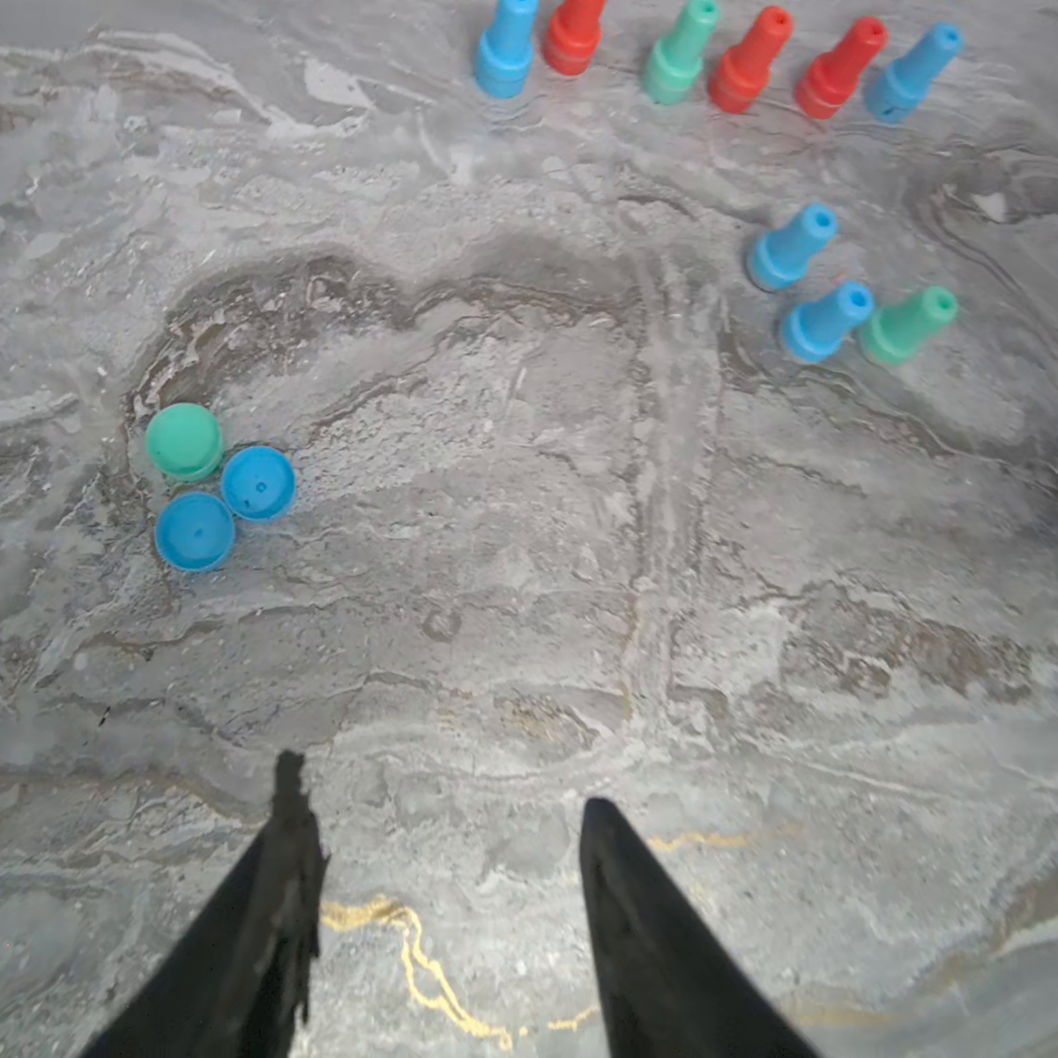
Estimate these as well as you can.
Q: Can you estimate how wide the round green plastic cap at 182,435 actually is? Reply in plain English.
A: About 2.6 cm.
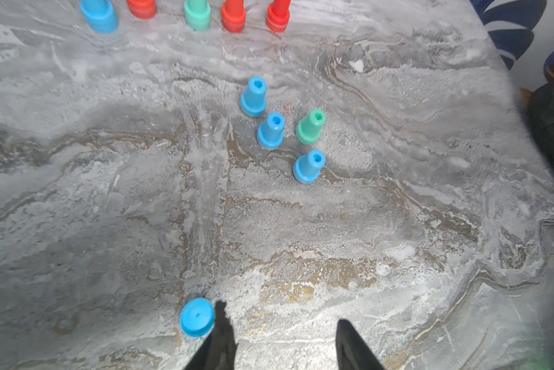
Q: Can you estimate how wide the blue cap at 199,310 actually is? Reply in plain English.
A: About 2.5 cm.
